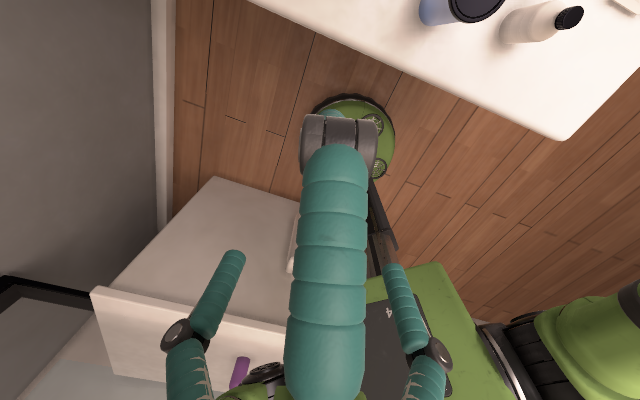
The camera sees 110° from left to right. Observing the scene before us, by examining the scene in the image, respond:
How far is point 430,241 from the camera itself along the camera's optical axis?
1945 mm

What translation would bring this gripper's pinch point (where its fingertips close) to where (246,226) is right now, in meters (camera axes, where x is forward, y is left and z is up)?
(1.219, 0.438, -0.143)

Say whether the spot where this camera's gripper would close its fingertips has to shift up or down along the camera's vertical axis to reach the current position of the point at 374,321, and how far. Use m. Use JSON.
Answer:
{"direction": "down", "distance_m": 0.178}

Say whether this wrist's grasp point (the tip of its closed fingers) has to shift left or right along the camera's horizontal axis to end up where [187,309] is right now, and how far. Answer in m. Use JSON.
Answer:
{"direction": "left", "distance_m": 0.506}

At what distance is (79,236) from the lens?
1103 millimetres

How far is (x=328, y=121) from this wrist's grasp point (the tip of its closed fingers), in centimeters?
8.9

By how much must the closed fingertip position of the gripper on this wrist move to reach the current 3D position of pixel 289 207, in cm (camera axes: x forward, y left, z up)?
(152.3, 22.2, -3.9)

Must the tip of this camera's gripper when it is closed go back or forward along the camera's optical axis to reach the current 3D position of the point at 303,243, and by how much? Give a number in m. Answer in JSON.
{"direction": "back", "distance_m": 0.089}

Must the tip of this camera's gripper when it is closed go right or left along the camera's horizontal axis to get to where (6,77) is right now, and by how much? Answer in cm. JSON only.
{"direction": "left", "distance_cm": 92.0}

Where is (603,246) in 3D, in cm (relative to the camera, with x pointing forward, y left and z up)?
(192.6, -241.7, -39.6)

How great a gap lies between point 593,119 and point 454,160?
801mm

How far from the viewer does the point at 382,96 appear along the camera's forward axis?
4.402 feet

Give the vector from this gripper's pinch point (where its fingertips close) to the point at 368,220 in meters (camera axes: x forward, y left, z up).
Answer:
(0.719, -0.183, -0.062)

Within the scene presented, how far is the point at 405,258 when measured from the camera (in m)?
2.063

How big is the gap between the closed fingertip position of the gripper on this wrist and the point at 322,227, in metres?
0.092

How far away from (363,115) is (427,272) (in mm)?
971

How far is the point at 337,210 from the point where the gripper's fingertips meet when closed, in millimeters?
91

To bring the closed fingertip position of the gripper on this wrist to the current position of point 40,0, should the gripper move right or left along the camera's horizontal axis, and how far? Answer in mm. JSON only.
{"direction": "left", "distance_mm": 844}

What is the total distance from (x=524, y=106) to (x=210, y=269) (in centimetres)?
123.8

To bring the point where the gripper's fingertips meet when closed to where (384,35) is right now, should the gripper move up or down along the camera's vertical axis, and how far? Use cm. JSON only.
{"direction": "up", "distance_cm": 35.0}
